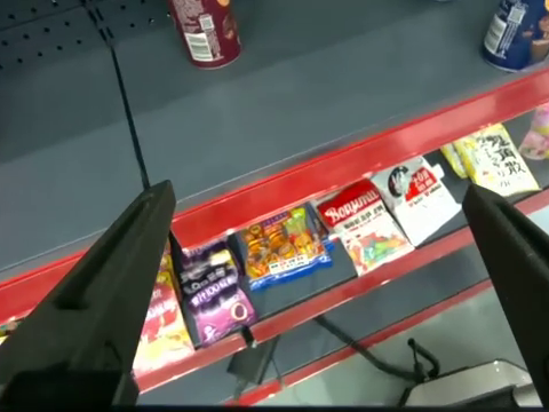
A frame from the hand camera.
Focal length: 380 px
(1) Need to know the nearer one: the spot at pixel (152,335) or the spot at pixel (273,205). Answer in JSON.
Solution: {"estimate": "spot at pixel (273,205)"}
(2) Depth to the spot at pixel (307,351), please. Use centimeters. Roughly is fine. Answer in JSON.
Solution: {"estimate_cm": 104}
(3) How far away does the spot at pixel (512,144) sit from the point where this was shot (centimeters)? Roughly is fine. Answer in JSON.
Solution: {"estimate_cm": 81}
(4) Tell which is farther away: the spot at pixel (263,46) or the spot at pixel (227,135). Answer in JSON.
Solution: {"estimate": "spot at pixel (263,46)"}
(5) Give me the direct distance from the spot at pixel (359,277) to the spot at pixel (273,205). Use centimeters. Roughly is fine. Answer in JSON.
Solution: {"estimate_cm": 42}
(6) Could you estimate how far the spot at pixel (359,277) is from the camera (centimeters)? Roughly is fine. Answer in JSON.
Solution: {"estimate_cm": 72}
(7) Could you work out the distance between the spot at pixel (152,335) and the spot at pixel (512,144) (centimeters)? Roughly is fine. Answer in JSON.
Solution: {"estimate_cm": 85}
